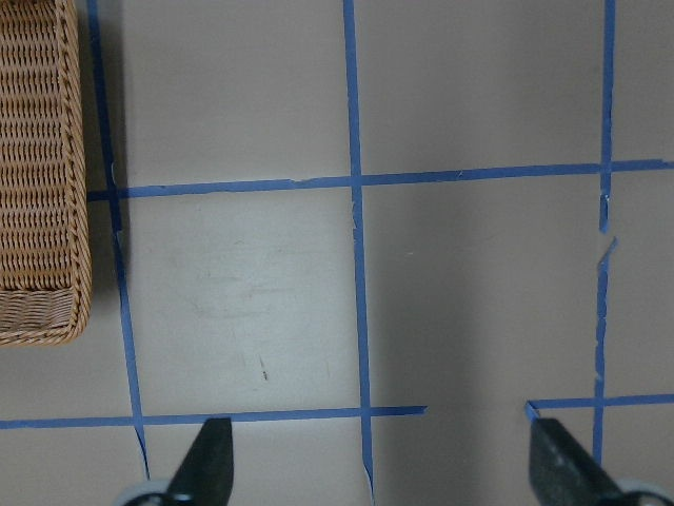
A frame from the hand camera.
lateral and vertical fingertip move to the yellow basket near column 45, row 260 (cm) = 30.0 left and 1.8 up
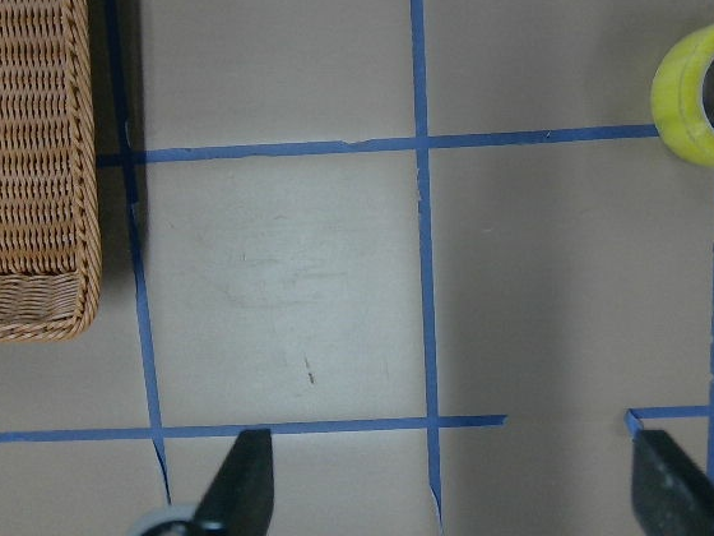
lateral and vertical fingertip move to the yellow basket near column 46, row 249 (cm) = 30.0 left and 1.0 up
